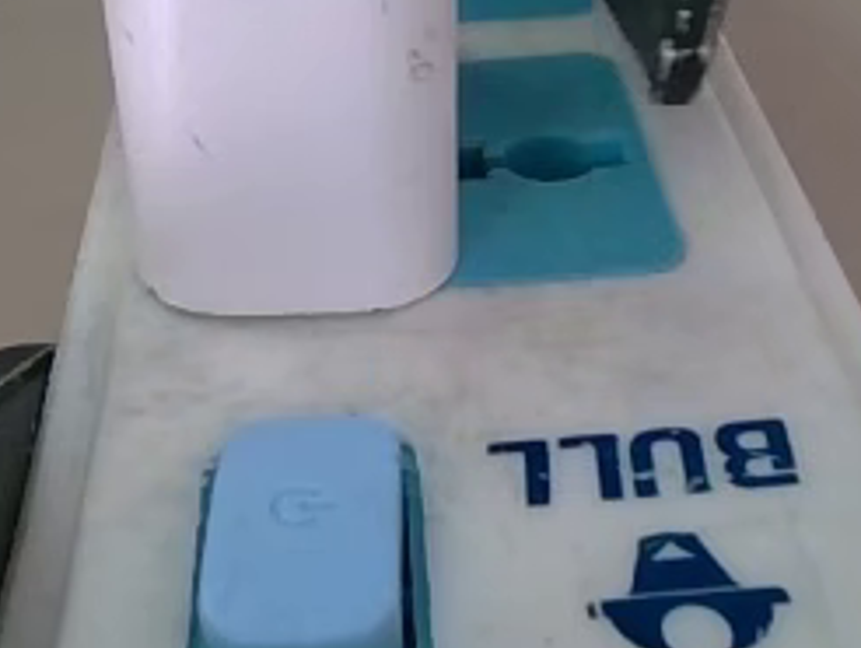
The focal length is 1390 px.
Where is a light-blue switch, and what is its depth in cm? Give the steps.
Pixel: (302, 572)
Endpoints: (201, 558), (404, 558)
Span in the image = 404 − 201 = 203 px
True span ≈ 1.1 cm
Depth = focal length × true span ÷ span in the image = 1390 × 1.1 ÷ 203 = 7.5 cm
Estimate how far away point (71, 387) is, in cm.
9.3
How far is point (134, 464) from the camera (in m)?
0.09
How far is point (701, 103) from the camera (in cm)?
11.3
